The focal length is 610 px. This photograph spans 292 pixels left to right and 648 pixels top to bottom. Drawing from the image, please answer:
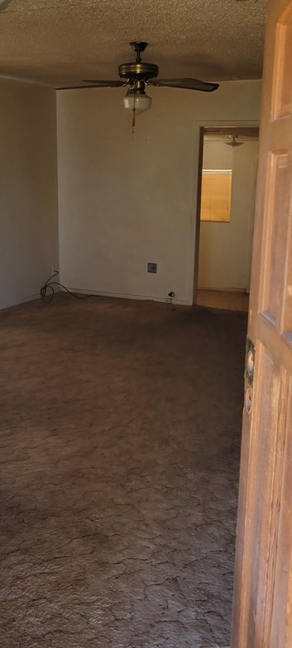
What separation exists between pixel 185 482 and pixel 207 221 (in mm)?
6177

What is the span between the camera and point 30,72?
212 inches

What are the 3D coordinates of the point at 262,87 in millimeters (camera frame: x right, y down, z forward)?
(244, -494, 1280)

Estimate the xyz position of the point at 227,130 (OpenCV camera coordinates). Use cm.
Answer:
(94, -225, 711)

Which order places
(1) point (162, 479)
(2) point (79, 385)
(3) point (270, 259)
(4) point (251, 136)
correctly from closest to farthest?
(3) point (270, 259) → (1) point (162, 479) → (2) point (79, 385) → (4) point (251, 136)

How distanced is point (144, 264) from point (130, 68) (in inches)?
108

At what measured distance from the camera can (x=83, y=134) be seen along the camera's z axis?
659 centimetres

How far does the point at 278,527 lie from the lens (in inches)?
45.7

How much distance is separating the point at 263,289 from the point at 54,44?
337cm

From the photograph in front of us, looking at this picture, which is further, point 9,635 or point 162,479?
point 162,479

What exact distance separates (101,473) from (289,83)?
213 centimetres

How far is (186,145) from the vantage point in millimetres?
6109

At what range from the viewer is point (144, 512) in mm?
2552

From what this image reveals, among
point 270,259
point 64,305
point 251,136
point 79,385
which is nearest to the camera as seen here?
point 270,259

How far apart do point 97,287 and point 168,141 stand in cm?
179

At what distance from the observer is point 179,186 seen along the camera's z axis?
6233mm

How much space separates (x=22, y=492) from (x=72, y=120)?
4.93 m

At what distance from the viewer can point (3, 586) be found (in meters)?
2.06

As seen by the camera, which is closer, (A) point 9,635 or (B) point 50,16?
(A) point 9,635

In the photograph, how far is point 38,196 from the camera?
644 cm

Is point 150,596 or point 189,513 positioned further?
point 189,513

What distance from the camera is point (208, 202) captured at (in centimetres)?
867

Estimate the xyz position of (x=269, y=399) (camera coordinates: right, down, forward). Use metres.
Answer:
(0.25, 0.15, 1.23)
